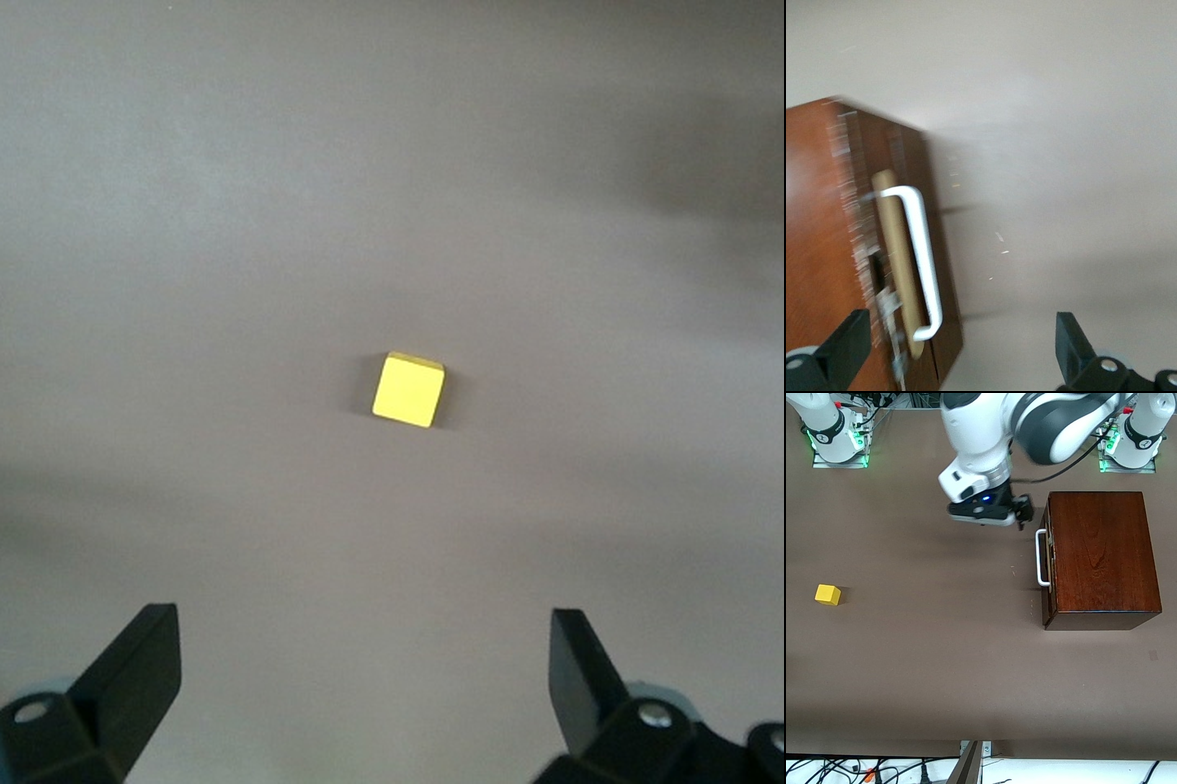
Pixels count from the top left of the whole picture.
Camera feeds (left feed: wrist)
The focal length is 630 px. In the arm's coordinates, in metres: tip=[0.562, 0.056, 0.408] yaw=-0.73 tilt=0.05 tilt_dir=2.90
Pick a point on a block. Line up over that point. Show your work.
Block: at (409, 389)
Where the gripper would land: (413, 406)
Offset right in the picture: about -0.004 m
Offset up in the picture: about 0.014 m
Picture right, in the arm's axes = (cos(yaw), sin(yaw)) = (cos(-0.73), sin(-0.73)) = (0.745, -0.667)
Picture up, in the arm's axes = (-sin(yaw), cos(yaw)) = (0.667, 0.745)
Move = offset right * picture right + offset up * picture up = -0.004 * (0.745, -0.667) + 0.014 * (0.667, 0.745) = (0.006, 0.013) m
Target = tip + move = (0.562, 0.056) + (0.006, 0.013) = (0.568, 0.069) m
Length of the move = sqrt(0.006^2 + 0.013^2) = 0.014 m
Already lined up (within 0.02 m)? 0.014 < 0.02, so yes
